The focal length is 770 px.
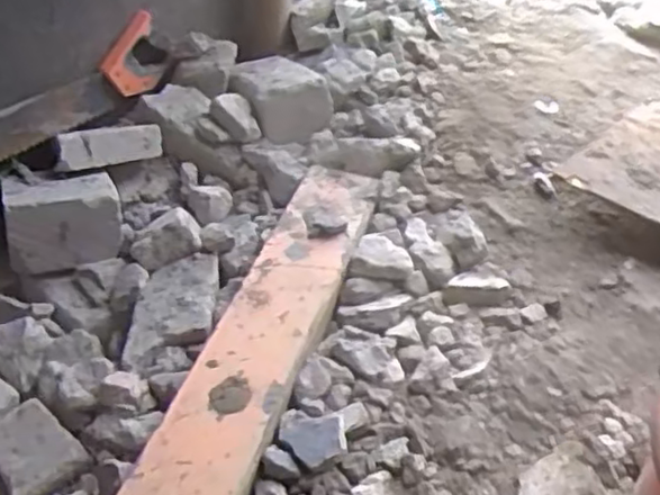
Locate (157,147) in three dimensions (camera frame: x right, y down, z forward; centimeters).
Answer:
(-24.6, -14.2, 109.1)

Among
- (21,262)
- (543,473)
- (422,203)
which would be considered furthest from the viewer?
(422,203)

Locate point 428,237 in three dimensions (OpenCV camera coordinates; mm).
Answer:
(134, -13, 1036)

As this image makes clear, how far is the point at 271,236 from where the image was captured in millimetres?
1022

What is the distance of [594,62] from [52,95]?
2.843 ft

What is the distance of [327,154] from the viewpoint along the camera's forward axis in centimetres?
114.0

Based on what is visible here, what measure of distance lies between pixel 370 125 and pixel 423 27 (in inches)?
12.10

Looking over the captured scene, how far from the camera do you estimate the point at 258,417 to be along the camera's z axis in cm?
82.3

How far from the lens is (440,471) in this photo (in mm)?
813

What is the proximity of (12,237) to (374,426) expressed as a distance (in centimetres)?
51.3

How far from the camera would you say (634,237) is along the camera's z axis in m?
1.02

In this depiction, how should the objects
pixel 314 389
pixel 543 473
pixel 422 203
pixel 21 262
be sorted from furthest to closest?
pixel 422 203
pixel 21 262
pixel 314 389
pixel 543 473

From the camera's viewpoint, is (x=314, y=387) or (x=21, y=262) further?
(x=21, y=262)

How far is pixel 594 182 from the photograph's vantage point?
1011 millimetres

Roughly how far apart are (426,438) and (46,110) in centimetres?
66.0

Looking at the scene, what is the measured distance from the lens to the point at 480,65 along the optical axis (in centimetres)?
128.3

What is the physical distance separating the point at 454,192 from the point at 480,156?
0.275 ft

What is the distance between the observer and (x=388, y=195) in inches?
42.95

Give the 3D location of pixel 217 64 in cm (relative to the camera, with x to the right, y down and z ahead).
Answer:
(-17.9, -29.1, 121.7)

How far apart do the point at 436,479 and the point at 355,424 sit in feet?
0.34

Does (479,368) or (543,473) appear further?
(479,368)

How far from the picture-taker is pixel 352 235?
103.8 centimetres

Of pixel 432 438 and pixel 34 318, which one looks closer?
pixel 432 438
